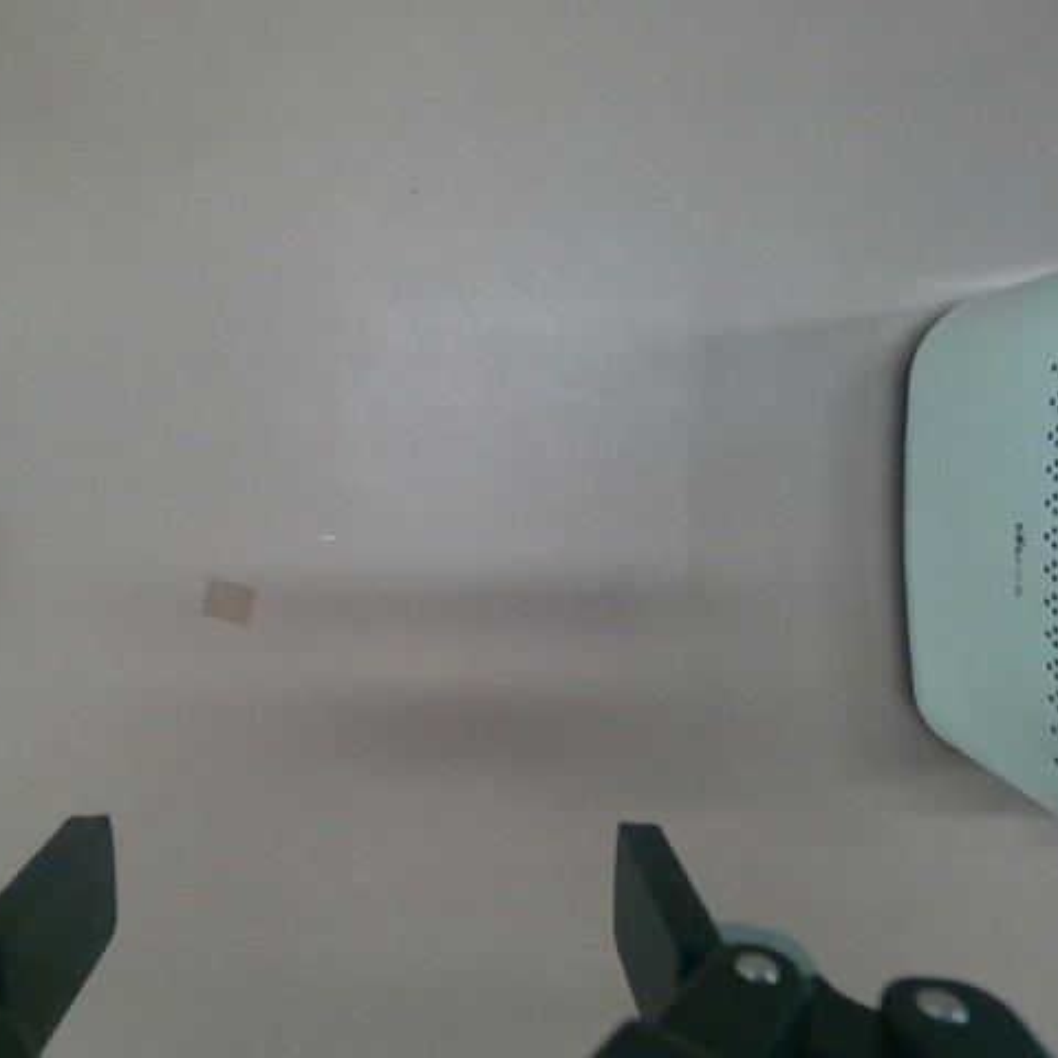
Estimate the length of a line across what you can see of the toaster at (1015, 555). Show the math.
Physical size ≈ 22.8 cm
Opposite edges: (1015, 287), (1015, 785)
Size in pixels = 785 − 287 = 498 px
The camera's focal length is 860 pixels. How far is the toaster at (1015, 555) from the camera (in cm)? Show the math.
Distance from the camera = focal length × physical size ÷ size in pixels = 860 × 22.8 ÷ 498 = 39.4 cm
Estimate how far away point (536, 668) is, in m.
0.50
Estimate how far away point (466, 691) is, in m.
0.51
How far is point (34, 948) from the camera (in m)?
0.12
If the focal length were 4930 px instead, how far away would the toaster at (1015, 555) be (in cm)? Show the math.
Distance from the camera = focal length × physical size ÷ size in pixels = 4930 × 22.8 ÷ 498 = 225.7 cm
